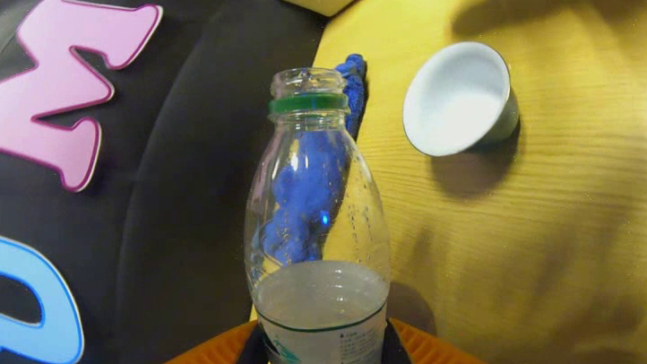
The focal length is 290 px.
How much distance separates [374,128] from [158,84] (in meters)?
0.352

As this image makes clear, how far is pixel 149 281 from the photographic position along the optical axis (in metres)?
0.401

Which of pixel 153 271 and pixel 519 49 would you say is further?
pixel 153 271

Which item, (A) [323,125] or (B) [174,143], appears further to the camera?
(B) [174,143]

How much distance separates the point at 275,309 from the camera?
0.310ft

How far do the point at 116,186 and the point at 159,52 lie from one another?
0.259 m

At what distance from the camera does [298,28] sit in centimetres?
54.0

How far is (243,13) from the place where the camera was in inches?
18.12

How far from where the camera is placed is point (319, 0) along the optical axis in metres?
0.487

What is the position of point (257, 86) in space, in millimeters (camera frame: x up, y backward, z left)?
(201, -502, 121)

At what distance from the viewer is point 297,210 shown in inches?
3.59

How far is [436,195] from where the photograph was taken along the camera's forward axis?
20.7cm

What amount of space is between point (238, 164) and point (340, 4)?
0.421m

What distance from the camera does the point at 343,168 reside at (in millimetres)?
95

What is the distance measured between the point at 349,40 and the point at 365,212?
1.504 feet

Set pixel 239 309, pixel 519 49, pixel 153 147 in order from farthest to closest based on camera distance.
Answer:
pixel 239 309 > pixel 153 147 > pixel 519 49

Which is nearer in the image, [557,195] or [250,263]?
[250,263]

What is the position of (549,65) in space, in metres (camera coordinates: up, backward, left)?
(0.095, -0.138, -0.157)

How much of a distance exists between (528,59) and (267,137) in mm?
449

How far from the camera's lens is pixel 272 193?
9.4 cm

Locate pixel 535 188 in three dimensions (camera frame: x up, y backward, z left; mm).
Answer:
(-3, -138, -126)

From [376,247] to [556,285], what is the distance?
113 mm

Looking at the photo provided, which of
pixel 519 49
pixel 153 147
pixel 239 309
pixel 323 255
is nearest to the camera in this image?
pixel 323 255
